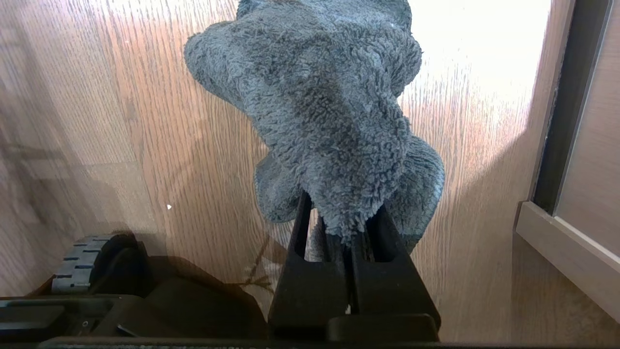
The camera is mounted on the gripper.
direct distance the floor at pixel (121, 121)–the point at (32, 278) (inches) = 14.7
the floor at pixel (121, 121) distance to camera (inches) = 17.6
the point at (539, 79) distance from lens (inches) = 15.8
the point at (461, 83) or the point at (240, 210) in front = point at (461, 83)
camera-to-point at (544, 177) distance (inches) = 16.9
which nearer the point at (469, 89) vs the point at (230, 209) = point at (469, 89)
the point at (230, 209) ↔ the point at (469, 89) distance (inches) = 15.4
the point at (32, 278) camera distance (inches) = 22.1
